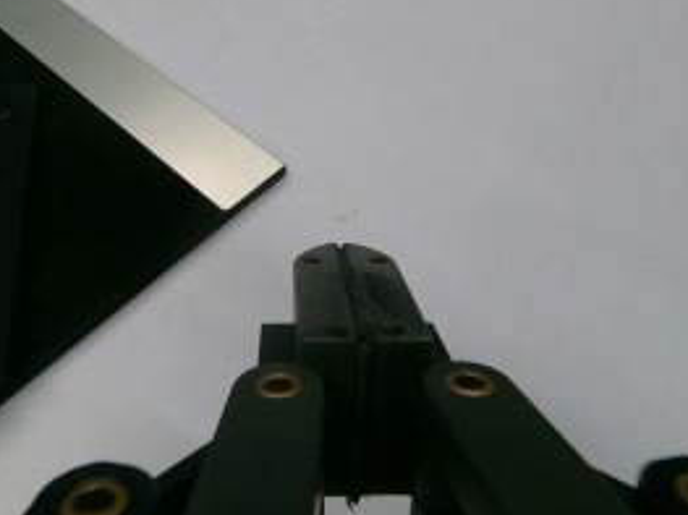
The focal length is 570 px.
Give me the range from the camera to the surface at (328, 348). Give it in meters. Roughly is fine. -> 0.08 m
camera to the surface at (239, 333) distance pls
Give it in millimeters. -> 165 mm
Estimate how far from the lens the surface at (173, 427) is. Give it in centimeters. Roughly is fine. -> 15 cm
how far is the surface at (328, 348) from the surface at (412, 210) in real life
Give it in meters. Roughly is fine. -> 0.12 m
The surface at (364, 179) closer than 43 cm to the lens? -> Yes
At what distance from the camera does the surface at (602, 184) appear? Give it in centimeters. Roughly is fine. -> 21 cm
